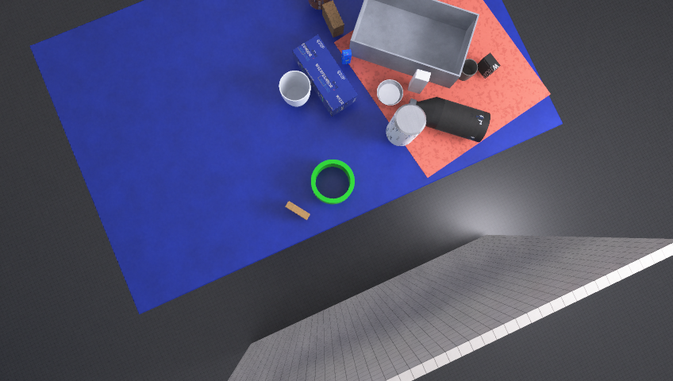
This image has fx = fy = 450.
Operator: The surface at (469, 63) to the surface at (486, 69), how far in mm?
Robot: ~41 millimetres
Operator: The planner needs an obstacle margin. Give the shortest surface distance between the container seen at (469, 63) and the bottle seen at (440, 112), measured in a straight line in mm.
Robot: ~67 millimetres
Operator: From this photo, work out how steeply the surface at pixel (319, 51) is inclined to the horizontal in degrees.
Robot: ~0°
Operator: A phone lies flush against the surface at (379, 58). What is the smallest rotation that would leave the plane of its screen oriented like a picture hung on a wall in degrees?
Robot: ~0°
